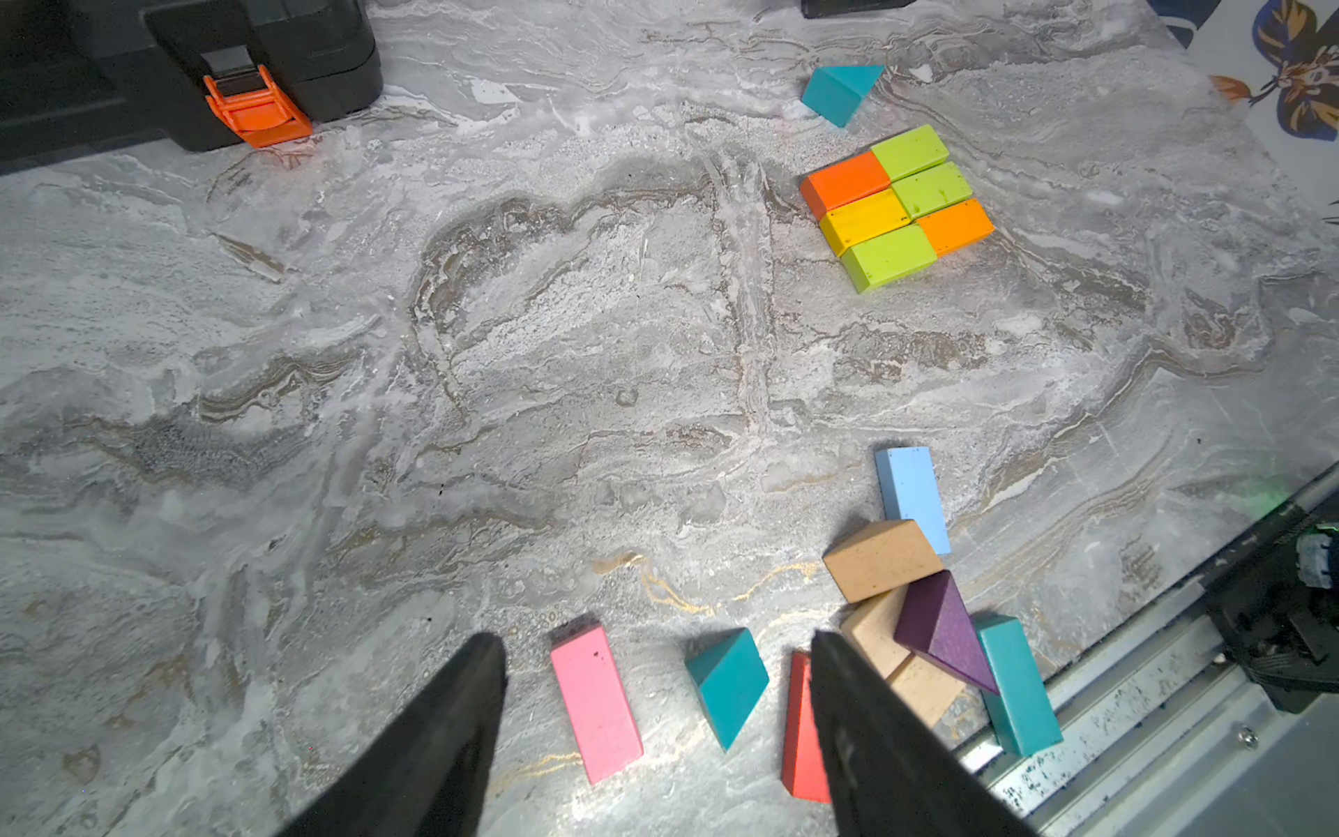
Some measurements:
**Question:** Do you know how wide the pink block is, in cm?
**Answer:** 3.0

**Question:** Which has more distance from the camera: the pink block or the six-block panel?
**Answer:** six-block panel

**Question:** Roughly how far is the pink block at pixel x=595, y=702 from the teal triangle at pixel x=842, y=93 in the actual scene, in cm?
**Answer:** 41.2

